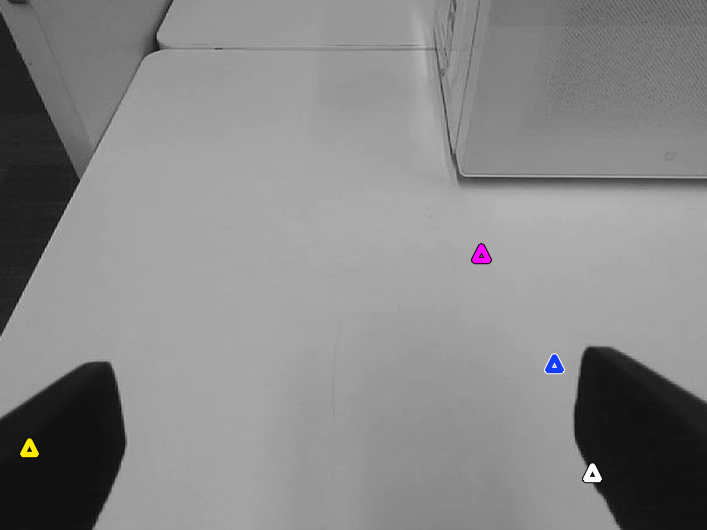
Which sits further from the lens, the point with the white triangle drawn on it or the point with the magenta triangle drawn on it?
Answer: The point with the magenta triangle drawn on it
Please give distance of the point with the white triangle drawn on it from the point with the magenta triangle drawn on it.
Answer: Roughly 37.0 centimetres
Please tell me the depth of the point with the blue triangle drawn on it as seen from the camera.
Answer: Roughly 41.4 centimetres
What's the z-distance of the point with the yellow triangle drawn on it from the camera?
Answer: Roughly 8.9 centimetres
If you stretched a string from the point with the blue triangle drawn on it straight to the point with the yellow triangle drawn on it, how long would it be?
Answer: Roughly 37.8 centimetres
